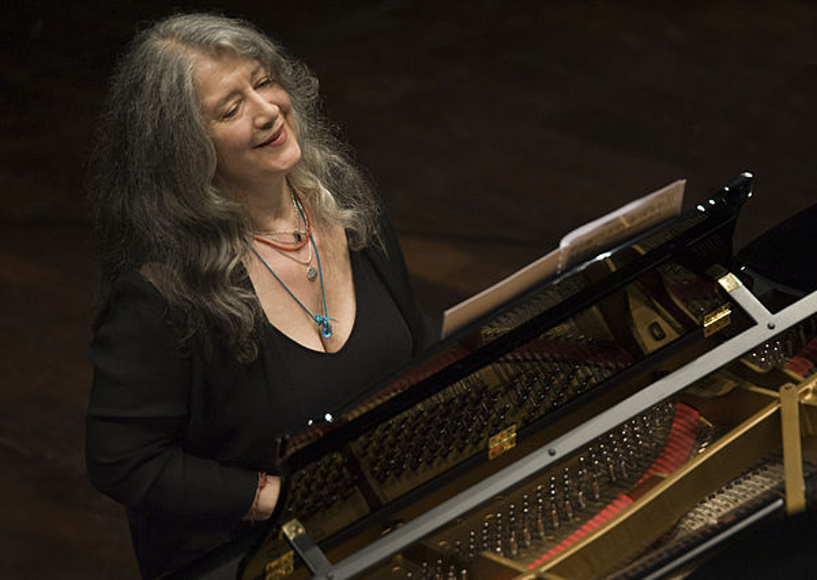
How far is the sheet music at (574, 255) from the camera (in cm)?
752.6
